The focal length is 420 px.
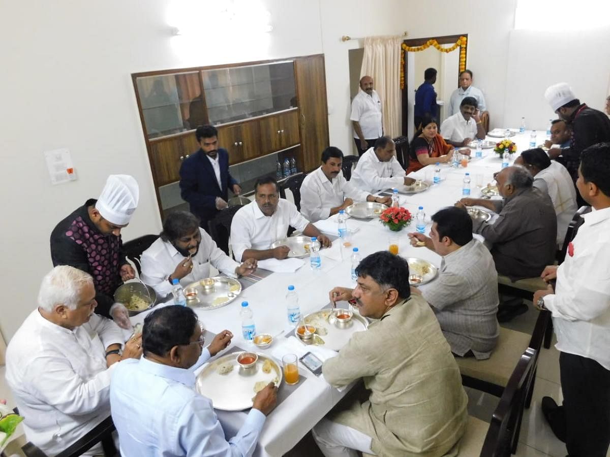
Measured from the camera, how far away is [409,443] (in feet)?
5.69

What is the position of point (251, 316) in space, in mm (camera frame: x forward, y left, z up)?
(2232, 282, -465)

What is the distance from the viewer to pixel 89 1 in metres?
3.85

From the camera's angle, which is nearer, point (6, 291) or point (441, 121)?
point (6, 291)

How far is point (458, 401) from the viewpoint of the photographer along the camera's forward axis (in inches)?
70.7

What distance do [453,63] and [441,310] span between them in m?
7.57

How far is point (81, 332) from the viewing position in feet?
6.64

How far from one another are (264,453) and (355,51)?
7.97 m

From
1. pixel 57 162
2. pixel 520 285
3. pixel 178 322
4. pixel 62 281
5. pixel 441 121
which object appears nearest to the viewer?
pixel 178 322

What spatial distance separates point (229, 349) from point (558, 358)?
97.9 inches

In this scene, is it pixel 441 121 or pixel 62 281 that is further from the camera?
pixel 441 121

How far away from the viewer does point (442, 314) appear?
2375mm

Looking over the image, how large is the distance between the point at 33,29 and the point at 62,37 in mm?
231

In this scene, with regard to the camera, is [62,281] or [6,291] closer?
[62,281]

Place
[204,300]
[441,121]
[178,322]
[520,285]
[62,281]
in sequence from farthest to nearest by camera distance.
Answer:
[441,121] → [520,285] → [204,300] → [62,281] → [178,322]

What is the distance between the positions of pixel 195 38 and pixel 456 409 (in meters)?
4.58

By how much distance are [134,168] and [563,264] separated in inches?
157

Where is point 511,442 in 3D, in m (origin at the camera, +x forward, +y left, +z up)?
(2.05, -1.00, -1.04)

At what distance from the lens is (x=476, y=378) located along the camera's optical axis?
2295 mm

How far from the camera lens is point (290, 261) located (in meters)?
2.94

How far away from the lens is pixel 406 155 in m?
6.04

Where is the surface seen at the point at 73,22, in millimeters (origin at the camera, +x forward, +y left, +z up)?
(3779, 2060, 1838)

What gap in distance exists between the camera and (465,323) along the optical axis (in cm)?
231
